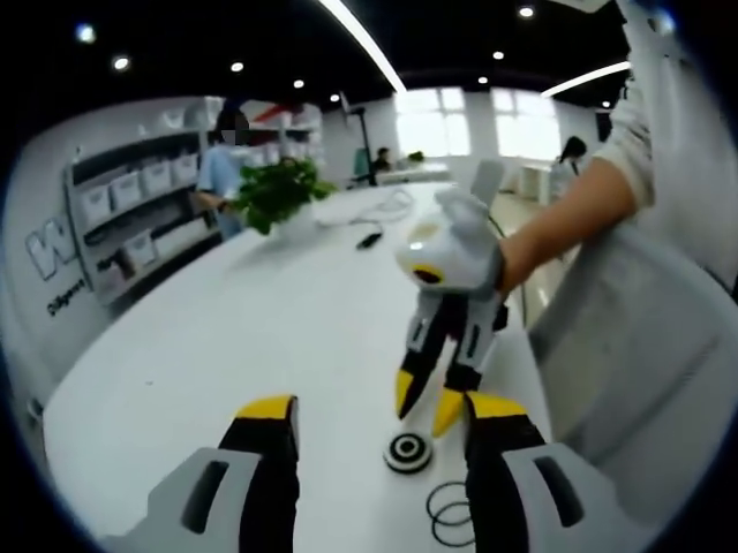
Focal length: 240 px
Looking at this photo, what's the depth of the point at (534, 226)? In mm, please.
228 mm
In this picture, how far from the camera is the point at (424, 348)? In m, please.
0.216 m
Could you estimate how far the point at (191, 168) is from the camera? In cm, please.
157.4 cm
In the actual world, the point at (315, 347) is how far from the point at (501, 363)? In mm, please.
249 mm
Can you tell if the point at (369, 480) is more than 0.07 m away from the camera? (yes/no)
yes
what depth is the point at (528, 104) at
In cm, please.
330.3 cm
